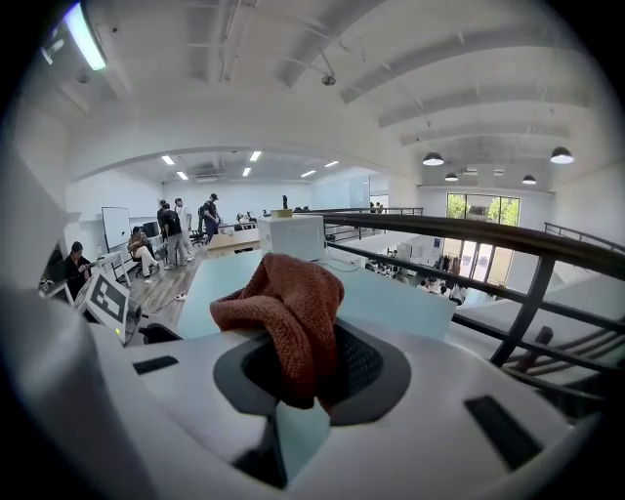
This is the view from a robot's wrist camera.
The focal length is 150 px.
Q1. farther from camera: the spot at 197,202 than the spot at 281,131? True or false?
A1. True

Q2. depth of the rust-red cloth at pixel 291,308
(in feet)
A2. It's roughly 0.3 feet from the lens.

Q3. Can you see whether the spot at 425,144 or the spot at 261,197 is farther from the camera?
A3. The spot at 261,197 is more distant.

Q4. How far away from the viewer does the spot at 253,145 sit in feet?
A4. About 6.9 feet from the camera.

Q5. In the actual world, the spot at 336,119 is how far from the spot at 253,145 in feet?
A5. It's about 6.8 feet.

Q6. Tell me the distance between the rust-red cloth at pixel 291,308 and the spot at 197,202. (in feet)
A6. ~22.0 feet

